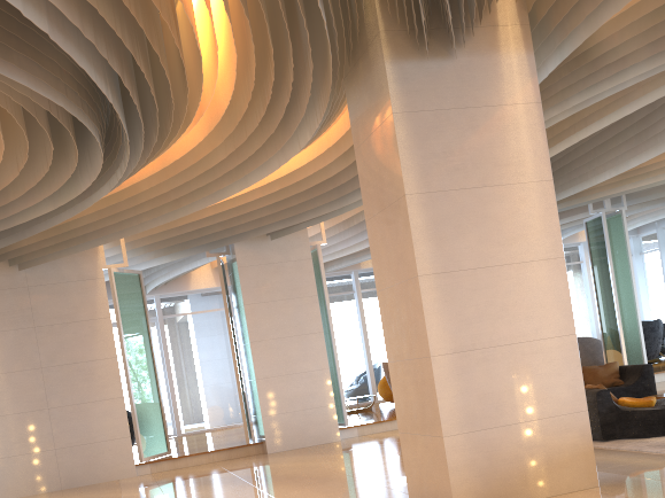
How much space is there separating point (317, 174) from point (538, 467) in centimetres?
708

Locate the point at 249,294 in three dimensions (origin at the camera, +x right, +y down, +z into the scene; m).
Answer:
(-1.35, 0.76, 17.18)

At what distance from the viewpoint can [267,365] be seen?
56.0 feet

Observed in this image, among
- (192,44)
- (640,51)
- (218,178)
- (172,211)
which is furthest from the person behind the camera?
(172,211)

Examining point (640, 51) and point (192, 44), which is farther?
point (192, 44)

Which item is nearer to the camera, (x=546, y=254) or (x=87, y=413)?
(x=546, y=254)

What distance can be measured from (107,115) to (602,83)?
475 centimetres

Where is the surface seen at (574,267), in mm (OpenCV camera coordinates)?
(6456, 467, 26856)

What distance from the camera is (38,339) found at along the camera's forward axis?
1668 cm

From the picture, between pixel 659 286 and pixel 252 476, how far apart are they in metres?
16.3

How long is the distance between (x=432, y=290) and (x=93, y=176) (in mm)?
4439

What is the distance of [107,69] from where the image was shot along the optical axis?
8.21 m

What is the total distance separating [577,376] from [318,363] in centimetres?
960

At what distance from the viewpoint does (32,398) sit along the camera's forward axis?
16517 millimetres

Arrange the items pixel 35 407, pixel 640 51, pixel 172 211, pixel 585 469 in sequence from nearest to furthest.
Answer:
pixel 585 469 → pixel 640 51 → pixel 172 211 → pixel 35 407

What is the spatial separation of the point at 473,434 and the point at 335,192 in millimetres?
7227

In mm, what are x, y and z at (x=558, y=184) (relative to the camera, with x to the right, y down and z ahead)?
(3741, -1089, 16821)

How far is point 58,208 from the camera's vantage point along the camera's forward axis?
12861 millimetres

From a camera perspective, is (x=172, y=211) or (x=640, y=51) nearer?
(x=640, y=51)

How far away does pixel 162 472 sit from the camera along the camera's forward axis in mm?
16687

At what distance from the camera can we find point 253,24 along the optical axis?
9.88 meters

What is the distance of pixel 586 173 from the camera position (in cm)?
1609

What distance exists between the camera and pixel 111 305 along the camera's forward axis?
79.5 feet
